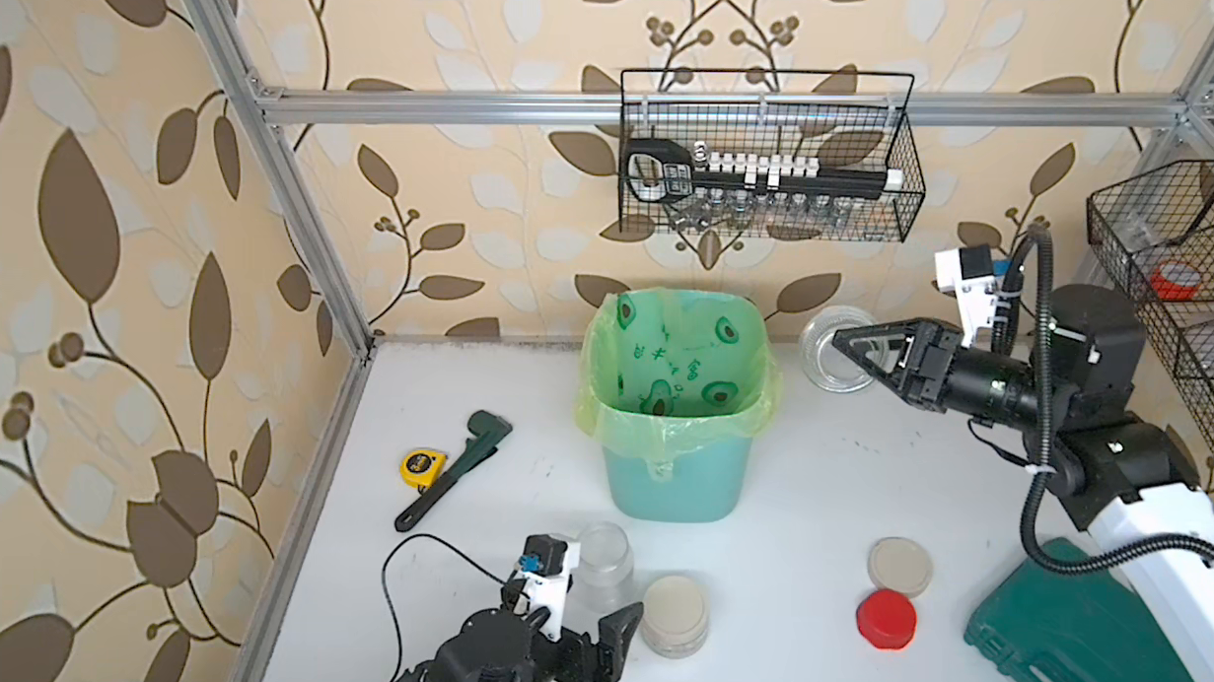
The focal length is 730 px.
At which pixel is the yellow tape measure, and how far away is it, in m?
(420, 467), 1.035 m
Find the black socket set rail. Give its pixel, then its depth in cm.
(658, 170), 85.4 cm
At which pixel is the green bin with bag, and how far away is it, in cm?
(678, 384), 104.3 cm
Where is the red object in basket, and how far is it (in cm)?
(1178, 280), 81.7 cm
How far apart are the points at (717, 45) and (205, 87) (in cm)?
62.4
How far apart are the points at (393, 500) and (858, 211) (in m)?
0.74
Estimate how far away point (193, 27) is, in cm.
84.6
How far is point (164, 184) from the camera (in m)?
0.79
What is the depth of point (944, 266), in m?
0.63
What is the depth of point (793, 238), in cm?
113.7
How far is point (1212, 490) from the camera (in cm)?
91.4
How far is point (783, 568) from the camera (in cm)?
96.1
